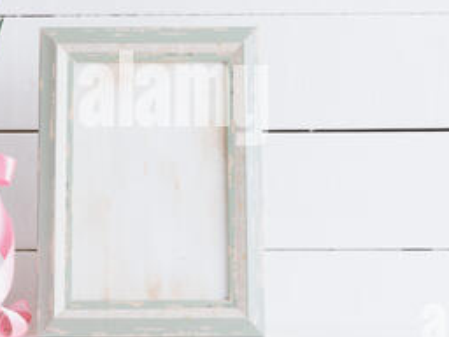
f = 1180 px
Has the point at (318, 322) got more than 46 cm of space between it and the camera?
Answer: Yep
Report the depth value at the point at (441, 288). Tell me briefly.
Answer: The camera depth at the point at (441, 288) is 86.8 cm.
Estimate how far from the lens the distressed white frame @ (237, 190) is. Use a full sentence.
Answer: The camera's distance to the distressed white frame @ (237, 190) comes out to 80.8 cm.
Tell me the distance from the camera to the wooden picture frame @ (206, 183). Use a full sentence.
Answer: The range from the camera to the wooden picture frame @ (206, 183) is 81.5 cm.
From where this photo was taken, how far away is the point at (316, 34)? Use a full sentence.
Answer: The estimated depth of the point at (316, 34) from the camera is 89.1 cm.
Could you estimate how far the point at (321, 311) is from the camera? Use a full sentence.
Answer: From where the picture was taken, the point at (321, 311) is about 86.9 cm away.
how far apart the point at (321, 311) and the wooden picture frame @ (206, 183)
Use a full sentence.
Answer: The distance of the point at (321, 311) from the wooden picture frame @ (206, 183) is about 14.1 cm.
